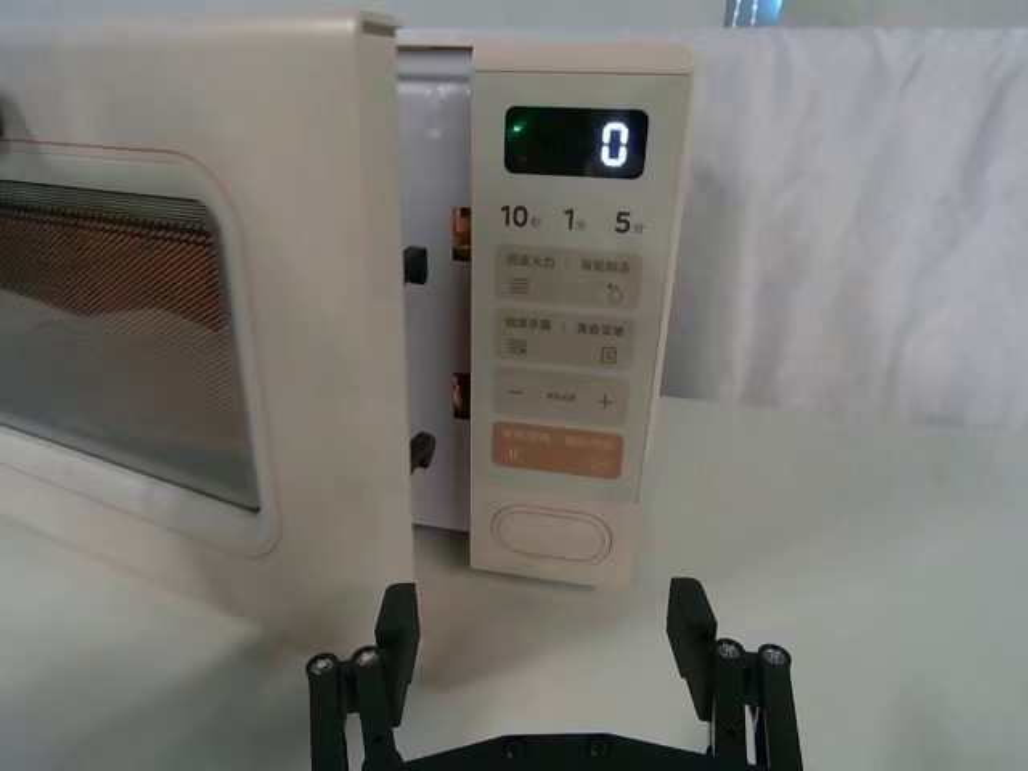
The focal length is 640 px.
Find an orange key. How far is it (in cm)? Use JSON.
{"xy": [554, 448], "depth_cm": 28.5}
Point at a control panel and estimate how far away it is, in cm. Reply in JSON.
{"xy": [571, 322], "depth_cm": 26.1}
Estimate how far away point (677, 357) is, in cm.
63.2
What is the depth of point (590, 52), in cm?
22.6
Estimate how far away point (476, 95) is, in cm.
23.3
